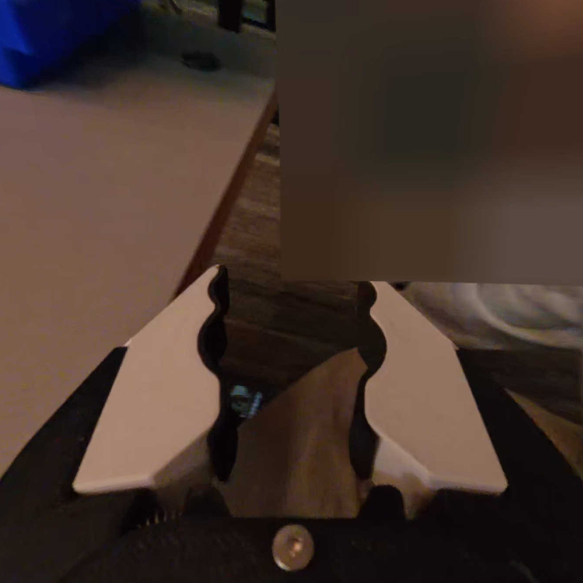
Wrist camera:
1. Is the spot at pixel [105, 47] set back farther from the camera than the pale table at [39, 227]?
Yep.
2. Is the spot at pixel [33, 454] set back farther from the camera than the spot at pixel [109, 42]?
Nope.
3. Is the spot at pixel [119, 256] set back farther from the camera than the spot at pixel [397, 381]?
Yep.
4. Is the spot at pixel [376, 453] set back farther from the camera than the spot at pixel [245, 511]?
Nope.
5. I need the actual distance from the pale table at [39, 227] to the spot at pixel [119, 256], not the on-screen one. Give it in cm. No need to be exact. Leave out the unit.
4
